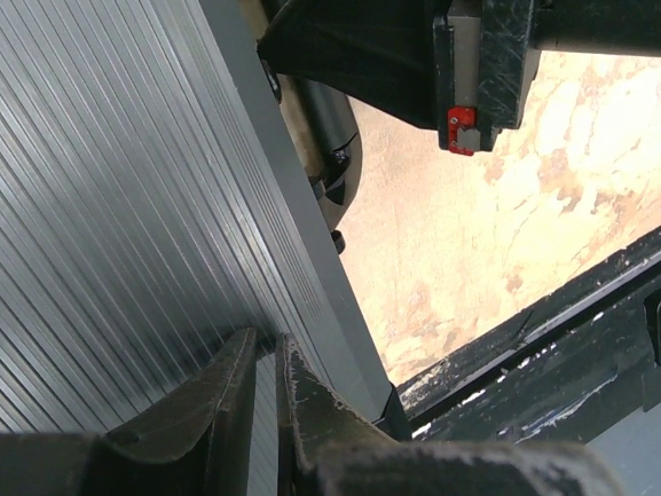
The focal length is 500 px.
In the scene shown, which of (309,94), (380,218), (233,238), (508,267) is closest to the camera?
(233,238)

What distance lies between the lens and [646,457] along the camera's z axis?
18.00 inches

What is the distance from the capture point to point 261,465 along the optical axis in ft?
0.53

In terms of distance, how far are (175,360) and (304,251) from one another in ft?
0.16

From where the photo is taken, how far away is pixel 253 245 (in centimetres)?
14.0

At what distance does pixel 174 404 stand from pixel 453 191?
0.23m

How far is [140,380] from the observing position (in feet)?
0.45

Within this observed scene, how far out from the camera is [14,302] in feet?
0.38

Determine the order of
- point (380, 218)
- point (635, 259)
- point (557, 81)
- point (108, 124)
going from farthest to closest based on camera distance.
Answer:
point (635, 259)
point (557, 81)
point (380, 218)
point (108, 124)

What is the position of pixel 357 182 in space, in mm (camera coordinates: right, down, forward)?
(13, -32, 245)

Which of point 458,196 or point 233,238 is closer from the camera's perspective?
point 233,238

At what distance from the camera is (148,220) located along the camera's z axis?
0.13m

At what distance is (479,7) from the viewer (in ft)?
0.39

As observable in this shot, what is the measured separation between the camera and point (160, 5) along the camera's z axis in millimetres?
114

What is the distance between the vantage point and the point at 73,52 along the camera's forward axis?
0.11 meters

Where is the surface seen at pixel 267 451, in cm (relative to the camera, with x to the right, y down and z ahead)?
(-2.1, 6.7, 16.0)

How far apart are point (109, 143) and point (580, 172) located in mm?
300

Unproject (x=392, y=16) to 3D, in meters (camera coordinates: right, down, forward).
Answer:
(0.018, -0.068, 0.148)

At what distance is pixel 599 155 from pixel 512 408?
18.4 centimetres

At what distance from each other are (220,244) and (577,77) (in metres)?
0.26

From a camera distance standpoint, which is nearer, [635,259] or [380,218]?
[380,218]

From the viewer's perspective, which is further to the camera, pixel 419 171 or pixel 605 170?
pixel 605 170

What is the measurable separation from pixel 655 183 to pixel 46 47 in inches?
15.19
